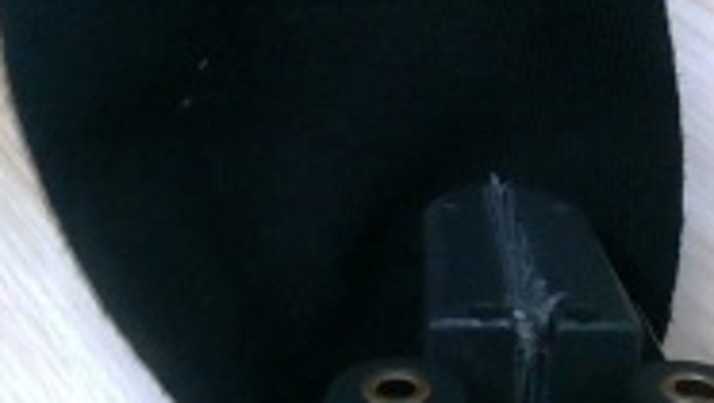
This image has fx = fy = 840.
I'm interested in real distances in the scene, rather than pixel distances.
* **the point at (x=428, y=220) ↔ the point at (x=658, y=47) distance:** 3.5 cm
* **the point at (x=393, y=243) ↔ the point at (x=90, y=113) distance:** 4.2 cm
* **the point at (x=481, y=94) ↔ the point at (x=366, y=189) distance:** 1.8 cm
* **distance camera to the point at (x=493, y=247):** 8.7 cm
